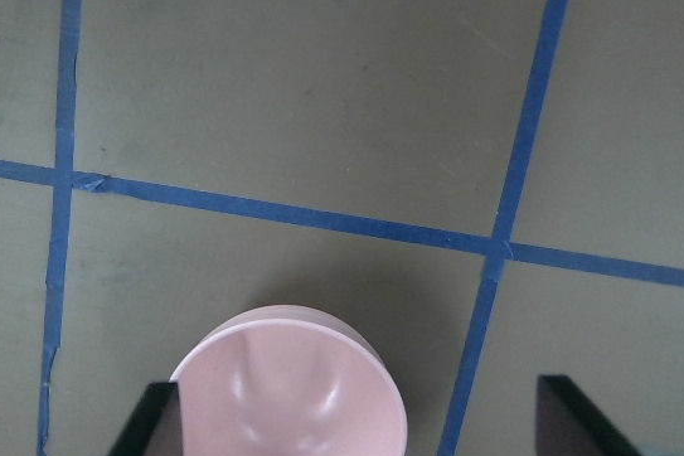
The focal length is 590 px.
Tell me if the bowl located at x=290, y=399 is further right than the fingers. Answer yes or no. no
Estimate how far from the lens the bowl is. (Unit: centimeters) 33.3
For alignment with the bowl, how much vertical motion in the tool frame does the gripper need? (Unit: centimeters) down 8.4
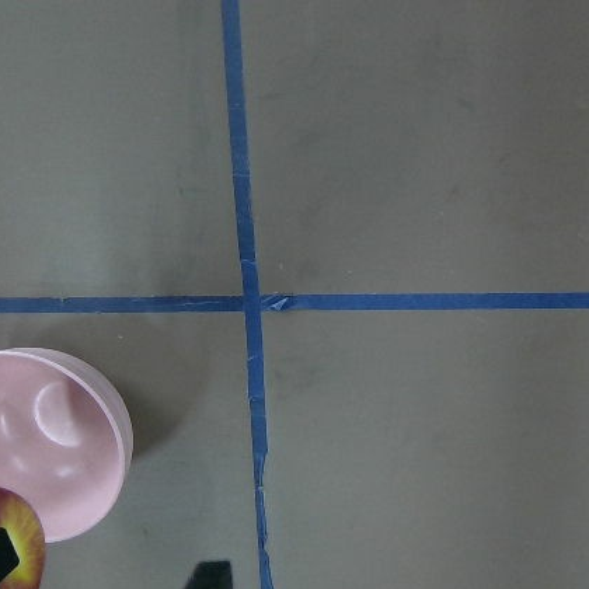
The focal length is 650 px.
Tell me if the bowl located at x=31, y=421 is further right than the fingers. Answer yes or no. no
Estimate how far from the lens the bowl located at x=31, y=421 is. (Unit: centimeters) 42.6
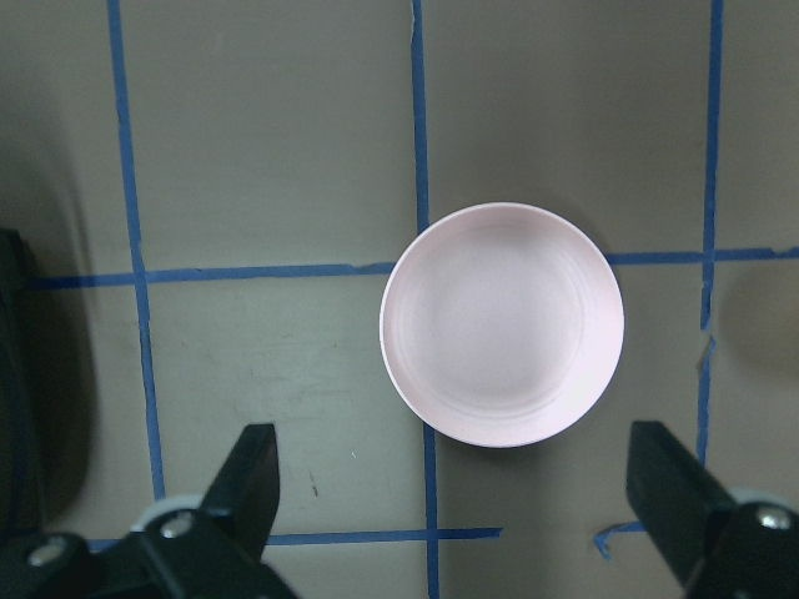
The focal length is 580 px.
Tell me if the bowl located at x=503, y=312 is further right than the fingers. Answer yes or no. yes
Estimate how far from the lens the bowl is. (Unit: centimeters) 49.3
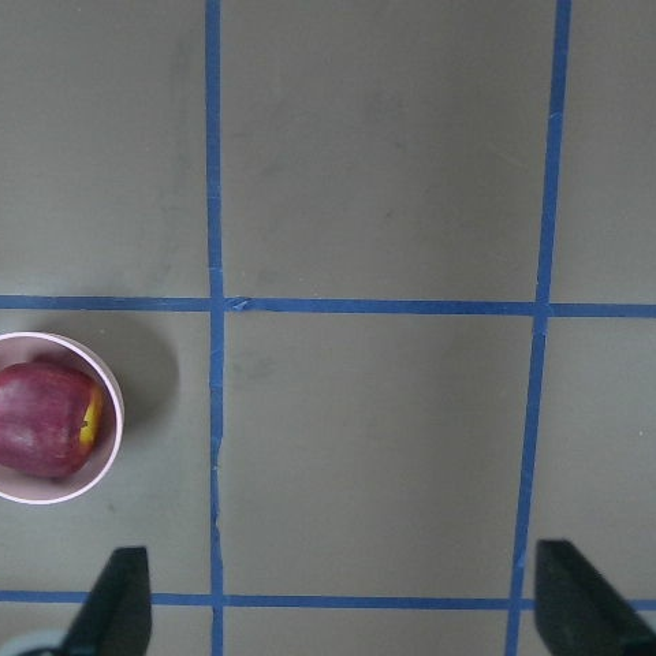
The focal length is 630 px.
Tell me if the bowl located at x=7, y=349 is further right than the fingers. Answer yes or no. no
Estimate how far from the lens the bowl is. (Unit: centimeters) 44.9
